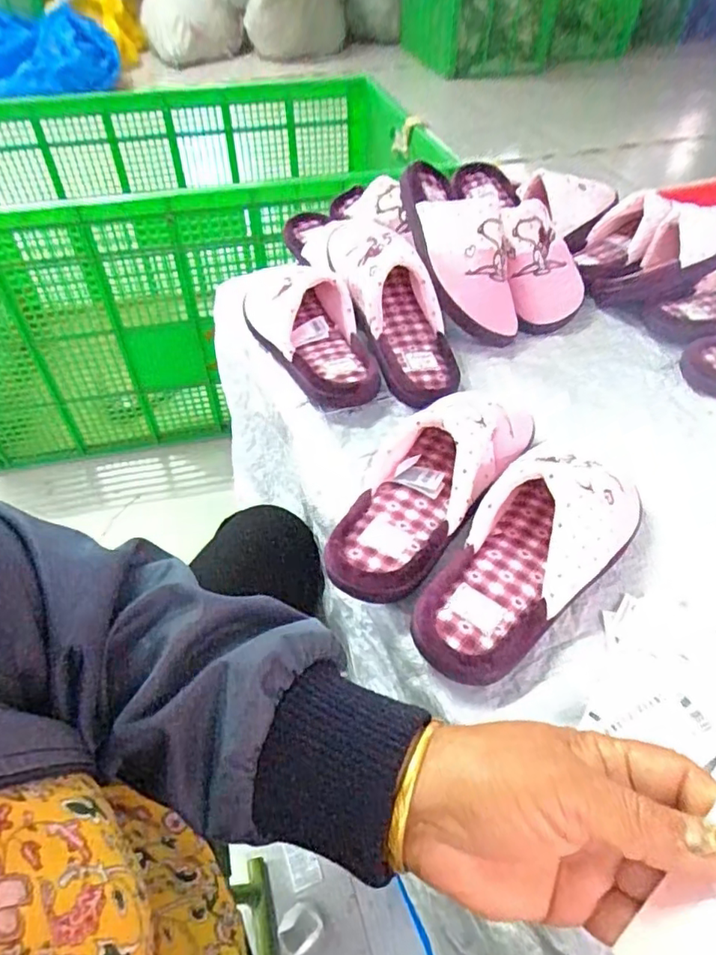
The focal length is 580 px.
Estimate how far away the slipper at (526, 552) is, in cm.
40.9
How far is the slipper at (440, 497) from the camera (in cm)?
45.9
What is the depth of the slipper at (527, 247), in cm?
68.5
